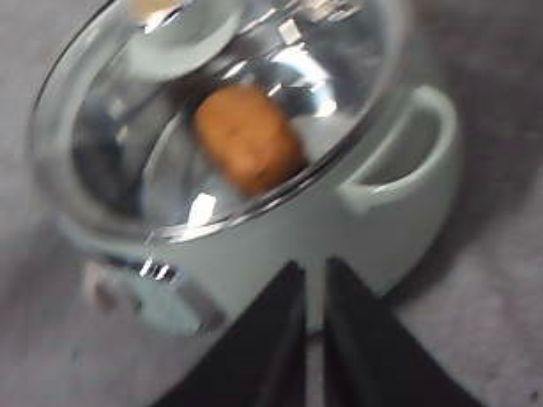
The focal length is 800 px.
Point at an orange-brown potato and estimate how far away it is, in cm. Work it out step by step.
Pixel: (244, 131)
Opposite edges: (216, 164), (280, 112)
Size in the image = sqrt((280 - 216)^2 + (164 - 112)^2) = 82 px
Real size ≈ 5.1 cm
Distance from the camera = focal length * real size / size in the image = 800 * 5.1 / 82 = 49.8 cm
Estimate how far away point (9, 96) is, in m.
0.772
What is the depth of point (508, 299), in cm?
45.1
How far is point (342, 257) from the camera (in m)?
0.411
